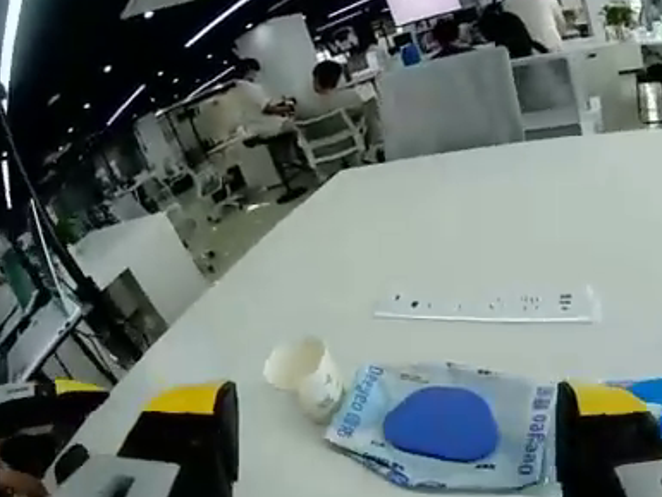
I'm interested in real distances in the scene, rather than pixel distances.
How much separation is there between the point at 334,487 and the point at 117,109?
20.670ft

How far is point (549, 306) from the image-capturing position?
36.8cm

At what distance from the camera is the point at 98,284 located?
1662mm

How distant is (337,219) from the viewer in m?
0.847

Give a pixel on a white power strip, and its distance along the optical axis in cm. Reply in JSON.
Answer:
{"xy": [487, 306], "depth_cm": 41.7}

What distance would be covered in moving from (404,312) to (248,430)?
260mm

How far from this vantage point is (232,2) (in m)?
3.892

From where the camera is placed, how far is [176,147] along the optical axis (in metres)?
5.187

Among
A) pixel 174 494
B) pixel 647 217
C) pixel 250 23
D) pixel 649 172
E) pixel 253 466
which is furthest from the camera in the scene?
pixel 250 23

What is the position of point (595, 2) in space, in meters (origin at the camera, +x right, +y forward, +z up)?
(3.294, 2.951, 3.206)

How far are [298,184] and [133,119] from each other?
3531mm

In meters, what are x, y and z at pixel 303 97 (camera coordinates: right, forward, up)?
(-0.250, 2.749, 1.204)

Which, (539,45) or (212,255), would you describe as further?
(212,255)

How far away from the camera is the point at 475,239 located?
547 millimetres

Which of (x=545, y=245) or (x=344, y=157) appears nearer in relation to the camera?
(x=545, y=245)

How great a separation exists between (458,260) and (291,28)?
5.556 meters

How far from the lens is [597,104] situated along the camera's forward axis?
1347 millimetres

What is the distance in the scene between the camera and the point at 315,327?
1.740ft
